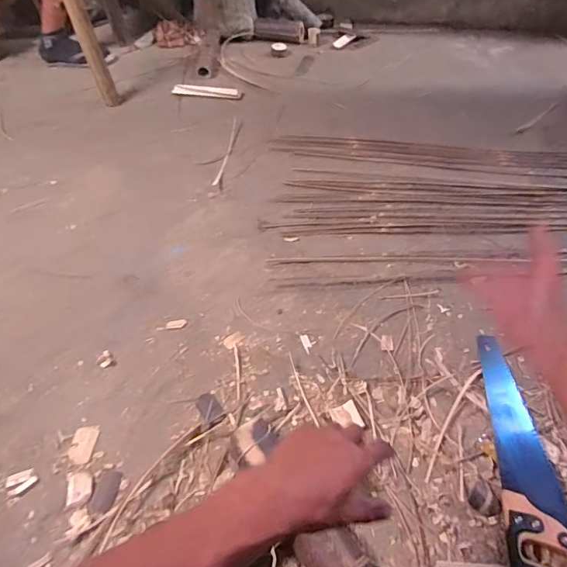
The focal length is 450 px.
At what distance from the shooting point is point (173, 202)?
1.271m

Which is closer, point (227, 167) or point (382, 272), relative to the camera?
point (382, 272)

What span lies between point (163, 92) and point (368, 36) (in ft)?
2.845

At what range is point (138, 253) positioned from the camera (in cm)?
113.7

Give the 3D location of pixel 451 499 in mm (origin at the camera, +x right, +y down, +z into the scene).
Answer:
(283, 364, 751)

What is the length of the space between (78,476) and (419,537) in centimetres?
57.9

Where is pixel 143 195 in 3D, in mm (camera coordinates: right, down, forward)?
(-388, -245, 1293)

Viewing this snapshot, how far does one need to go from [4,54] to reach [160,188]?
3.627 ft

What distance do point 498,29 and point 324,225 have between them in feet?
4.874

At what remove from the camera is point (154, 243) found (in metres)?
1.160

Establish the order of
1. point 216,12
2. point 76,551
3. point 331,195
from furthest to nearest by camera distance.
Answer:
point 216,12 > point 331,195 > point 76,551

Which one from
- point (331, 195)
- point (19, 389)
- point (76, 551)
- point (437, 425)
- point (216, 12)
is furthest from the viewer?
point (216, 12)

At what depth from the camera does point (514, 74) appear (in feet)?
5.052

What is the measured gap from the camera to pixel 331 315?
39.17 inches

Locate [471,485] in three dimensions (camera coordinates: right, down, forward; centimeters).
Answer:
(32.3, 34.7, 76.5)

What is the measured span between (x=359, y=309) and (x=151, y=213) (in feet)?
2.054

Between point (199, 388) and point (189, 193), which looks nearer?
point (199, 388)

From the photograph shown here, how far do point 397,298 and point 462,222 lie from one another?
330 mm

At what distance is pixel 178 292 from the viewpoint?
3.430 feet

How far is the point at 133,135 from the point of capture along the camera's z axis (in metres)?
1.468

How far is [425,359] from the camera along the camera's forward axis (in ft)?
3.026

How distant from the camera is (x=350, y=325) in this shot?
3.214 ft
